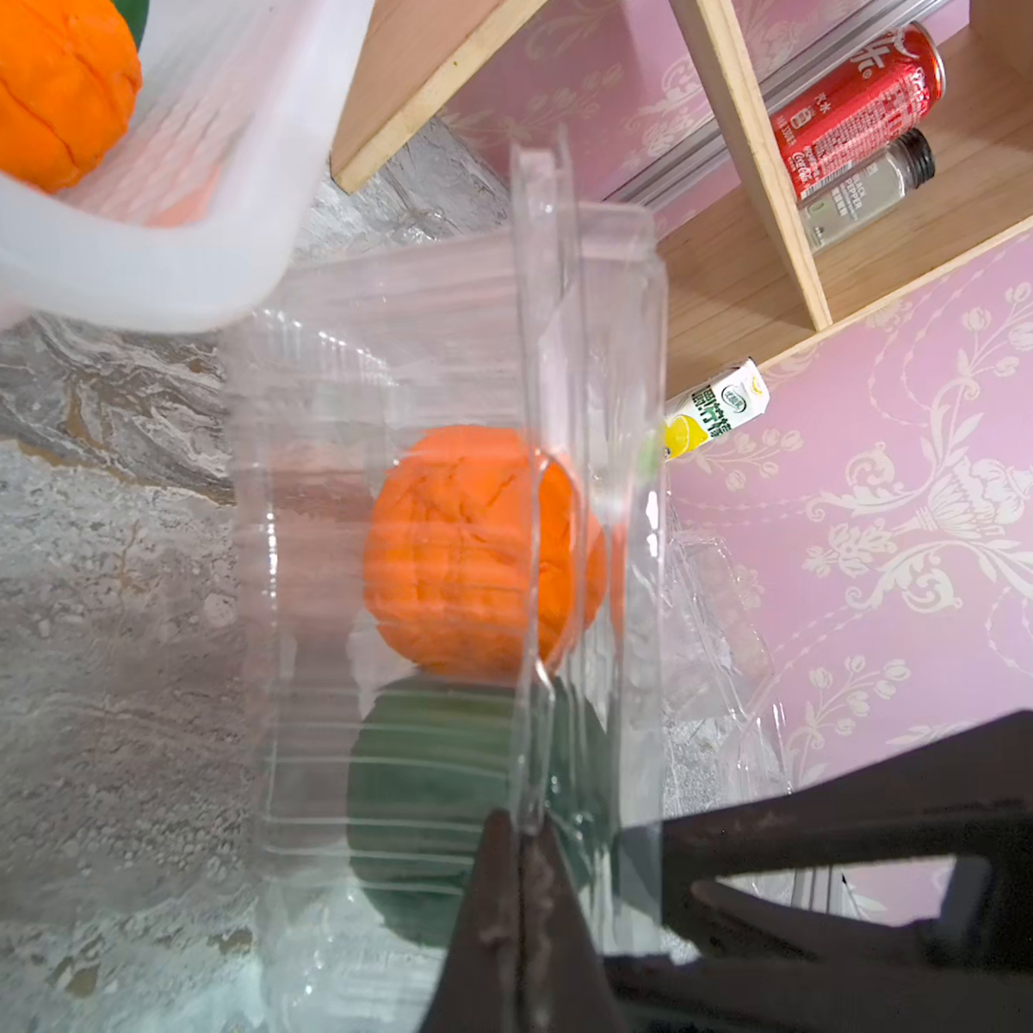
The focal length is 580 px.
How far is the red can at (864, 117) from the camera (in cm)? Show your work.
Physical size ≈ 6.5 cm
Edges: (832, 70), (884, 145)
Apparent size = sqrt((884 - 832)^2 + (145 - 70)^2) = 91 px
Depth = focal length * physical size / apparent size = 580 * 6.5 / 91 = 41.4 cm
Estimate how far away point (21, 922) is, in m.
0.119
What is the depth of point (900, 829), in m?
0.094
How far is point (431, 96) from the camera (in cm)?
30.2
